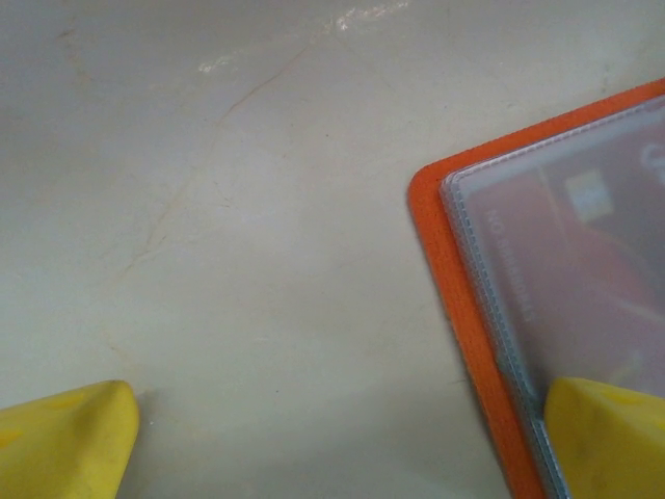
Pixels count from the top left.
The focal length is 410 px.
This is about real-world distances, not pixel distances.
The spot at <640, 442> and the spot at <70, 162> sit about 131 mm from each other.
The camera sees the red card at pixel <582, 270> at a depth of 101 mm.
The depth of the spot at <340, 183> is 101 mm.
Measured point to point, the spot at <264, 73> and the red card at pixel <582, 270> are 93 mm apart.
